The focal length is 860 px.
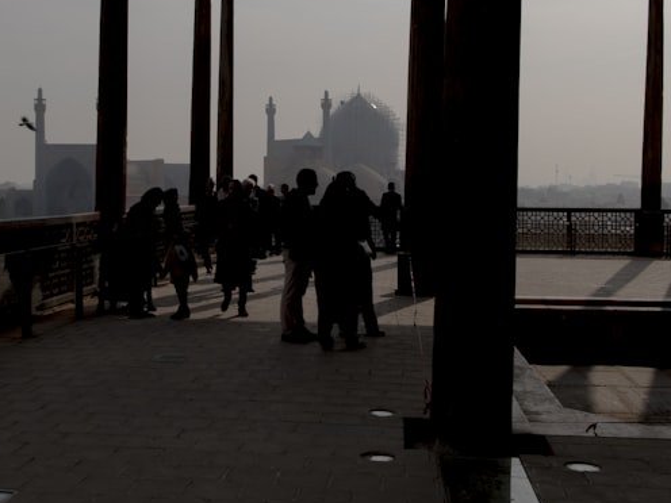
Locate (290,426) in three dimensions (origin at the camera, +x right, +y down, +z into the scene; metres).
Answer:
(-0.27, 1.01, 5.03)

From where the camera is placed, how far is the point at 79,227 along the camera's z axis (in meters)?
10.4

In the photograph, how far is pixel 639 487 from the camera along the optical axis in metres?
4.13

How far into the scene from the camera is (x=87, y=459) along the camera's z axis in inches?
171

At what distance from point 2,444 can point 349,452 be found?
73.2 inches

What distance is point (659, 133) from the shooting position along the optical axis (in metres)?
16.8

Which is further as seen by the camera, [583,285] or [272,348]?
[583,285]

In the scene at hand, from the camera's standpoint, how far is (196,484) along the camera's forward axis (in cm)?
399

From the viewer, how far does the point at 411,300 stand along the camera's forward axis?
434 inches

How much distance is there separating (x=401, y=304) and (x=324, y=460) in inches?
245

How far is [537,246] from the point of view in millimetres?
19025

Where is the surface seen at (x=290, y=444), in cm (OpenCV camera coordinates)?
(-25, 103, 469)

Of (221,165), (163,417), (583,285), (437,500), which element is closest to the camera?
(437,500)

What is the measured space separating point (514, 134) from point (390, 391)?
2.18 m

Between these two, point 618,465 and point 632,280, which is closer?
point 618,465

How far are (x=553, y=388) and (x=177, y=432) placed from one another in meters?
5.20

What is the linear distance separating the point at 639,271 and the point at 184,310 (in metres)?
9.18

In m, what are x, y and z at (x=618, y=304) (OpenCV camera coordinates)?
(3.43, 0.63, 10.68)

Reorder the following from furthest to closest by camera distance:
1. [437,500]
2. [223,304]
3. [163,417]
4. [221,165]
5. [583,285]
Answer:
[221,165]
[583,285]
[223,304]
[163,417]
[437,500]

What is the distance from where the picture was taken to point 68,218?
10102 mm

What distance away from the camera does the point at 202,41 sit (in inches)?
657

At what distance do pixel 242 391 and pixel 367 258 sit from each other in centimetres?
222

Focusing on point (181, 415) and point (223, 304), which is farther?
point (223, 304)
